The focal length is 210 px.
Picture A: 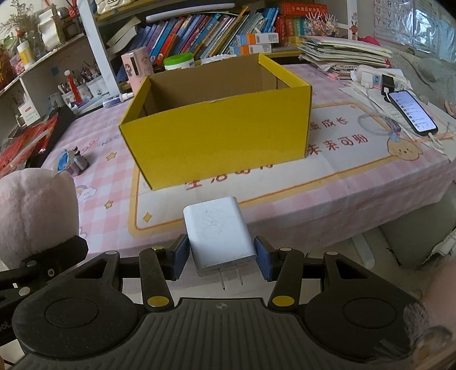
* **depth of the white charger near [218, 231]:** 13.6 centimeters
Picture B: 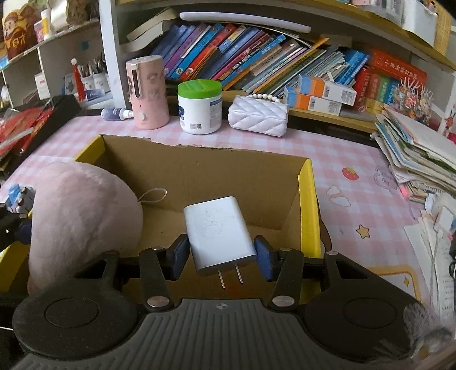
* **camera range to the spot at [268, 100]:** 50.4 centimeters
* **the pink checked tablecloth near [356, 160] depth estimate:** 40.9 centimeters
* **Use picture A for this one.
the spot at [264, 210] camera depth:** 26.5 centimeters
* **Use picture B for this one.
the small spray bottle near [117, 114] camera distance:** 50.2 centimeters
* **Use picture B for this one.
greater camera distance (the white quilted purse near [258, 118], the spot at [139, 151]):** the white quilted purse near [258, 118]
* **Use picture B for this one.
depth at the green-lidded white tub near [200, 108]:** 40.4 centimeters
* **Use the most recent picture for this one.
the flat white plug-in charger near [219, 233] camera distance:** 13.6 centimeters
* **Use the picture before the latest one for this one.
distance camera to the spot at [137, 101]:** 30.2 centimeters
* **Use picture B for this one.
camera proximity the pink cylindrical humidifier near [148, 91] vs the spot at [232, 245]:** the spot at [232, 245]
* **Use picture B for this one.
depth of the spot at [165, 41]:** 46.8 centimeters
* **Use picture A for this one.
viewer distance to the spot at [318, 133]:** 35.7 centimeters
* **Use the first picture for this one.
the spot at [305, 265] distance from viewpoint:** 8.6 centimeters
